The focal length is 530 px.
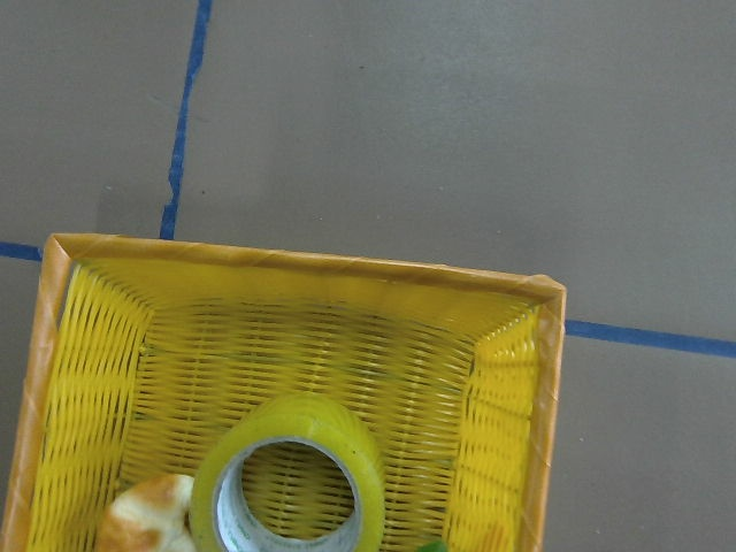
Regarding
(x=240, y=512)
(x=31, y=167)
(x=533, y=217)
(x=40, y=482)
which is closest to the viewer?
(x=40, y=482)

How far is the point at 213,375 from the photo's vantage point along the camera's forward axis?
13.71 inches

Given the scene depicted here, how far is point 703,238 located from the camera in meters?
0.346

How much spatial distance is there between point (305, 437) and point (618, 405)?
0.202 meters

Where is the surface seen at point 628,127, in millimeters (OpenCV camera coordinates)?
(172, -98, 353)

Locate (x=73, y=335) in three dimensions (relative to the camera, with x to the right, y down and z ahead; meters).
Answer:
(-0.171, 0.035, 0.306)

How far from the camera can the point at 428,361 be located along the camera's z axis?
0.344m

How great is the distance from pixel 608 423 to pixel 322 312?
19.8 centimetres

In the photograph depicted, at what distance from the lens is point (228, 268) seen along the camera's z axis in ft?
0.986

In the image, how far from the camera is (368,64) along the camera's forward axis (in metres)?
0.366

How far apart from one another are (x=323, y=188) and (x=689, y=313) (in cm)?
25.3

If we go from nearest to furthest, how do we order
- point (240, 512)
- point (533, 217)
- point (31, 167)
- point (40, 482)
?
point (40, 482) → point (240, 512) → point (533, 217) → point (31, 167)

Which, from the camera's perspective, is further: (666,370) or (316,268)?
(666,370)

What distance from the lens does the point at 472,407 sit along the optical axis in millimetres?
335

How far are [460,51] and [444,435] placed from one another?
0.842 feet

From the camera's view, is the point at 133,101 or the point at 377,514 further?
the point at 133,101

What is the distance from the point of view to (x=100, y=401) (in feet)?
1.084

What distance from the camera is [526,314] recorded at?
0.299 meters

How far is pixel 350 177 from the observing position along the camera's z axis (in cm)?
36.2

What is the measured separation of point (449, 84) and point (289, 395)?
0.233 meters

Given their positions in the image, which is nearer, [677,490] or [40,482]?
[40,482]

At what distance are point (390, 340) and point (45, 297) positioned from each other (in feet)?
0.666

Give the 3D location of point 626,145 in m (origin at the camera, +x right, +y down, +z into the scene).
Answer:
(0.170, -0.085, 0.352)
